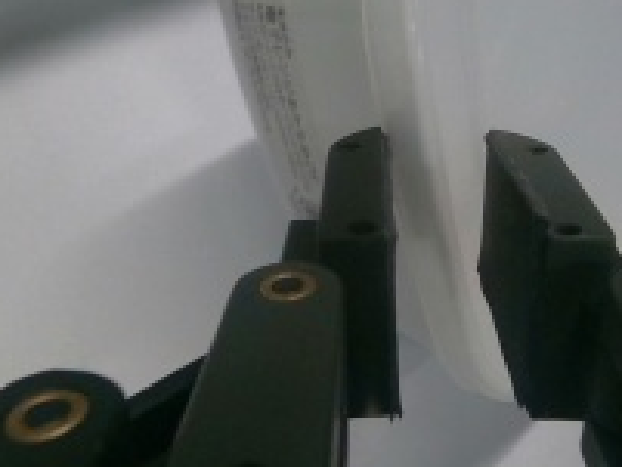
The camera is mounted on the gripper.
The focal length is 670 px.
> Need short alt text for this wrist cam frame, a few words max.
Black gripper jaws around a white container's rim
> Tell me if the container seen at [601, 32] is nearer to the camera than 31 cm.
yes
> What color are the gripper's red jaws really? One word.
Black
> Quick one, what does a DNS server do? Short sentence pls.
It translates domain names into IP addresses.
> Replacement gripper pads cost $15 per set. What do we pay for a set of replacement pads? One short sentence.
A set of replacement gripper pads costs $15.
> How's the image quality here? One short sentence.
It's soft and a bit blurry, with the printed text too fuzzy to read.
